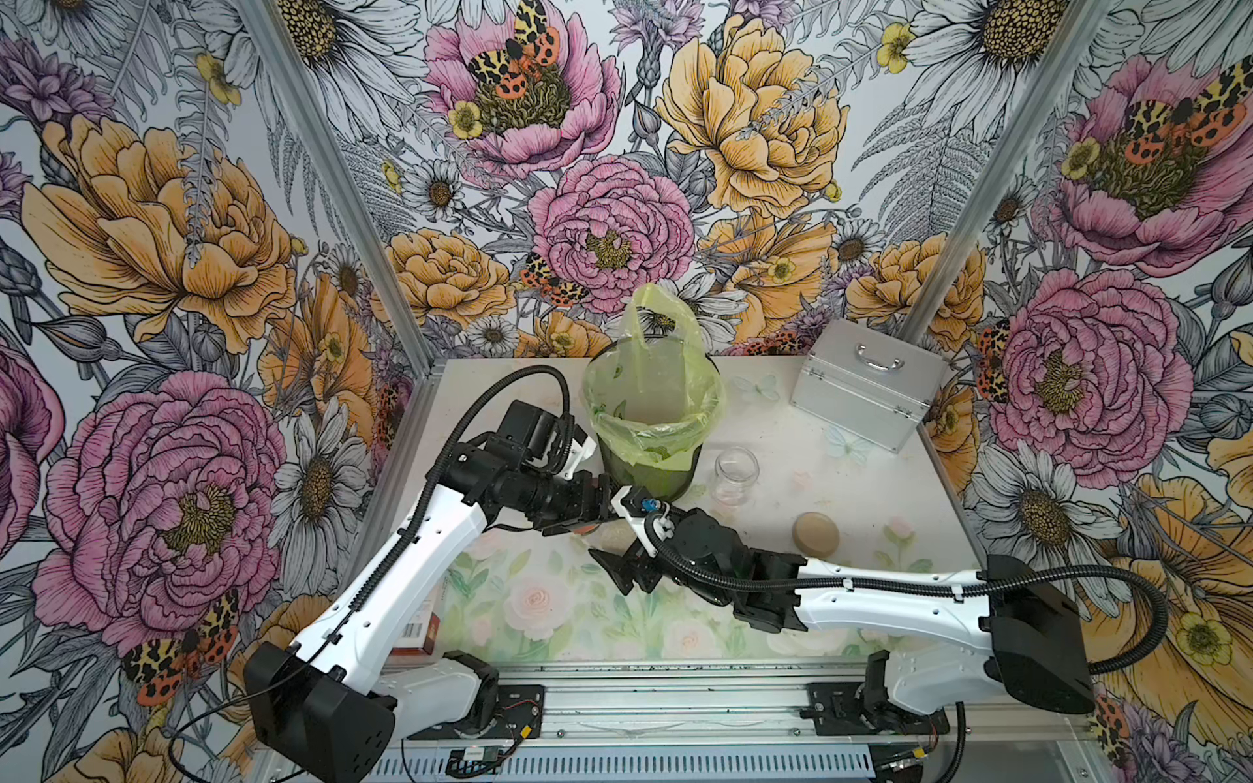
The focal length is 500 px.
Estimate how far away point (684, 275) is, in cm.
108.6
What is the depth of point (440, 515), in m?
0.480
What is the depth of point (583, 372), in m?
0.850
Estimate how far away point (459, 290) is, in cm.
111.5
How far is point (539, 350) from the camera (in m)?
1.258
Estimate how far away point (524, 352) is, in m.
1.265
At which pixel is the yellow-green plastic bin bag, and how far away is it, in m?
(654, 393), 0.987 m
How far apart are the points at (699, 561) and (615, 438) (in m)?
0.276
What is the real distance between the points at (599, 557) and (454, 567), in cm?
37.5
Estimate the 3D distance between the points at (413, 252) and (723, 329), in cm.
71.3
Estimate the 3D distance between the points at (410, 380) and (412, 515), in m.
0.838
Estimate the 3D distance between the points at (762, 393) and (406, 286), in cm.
84.7
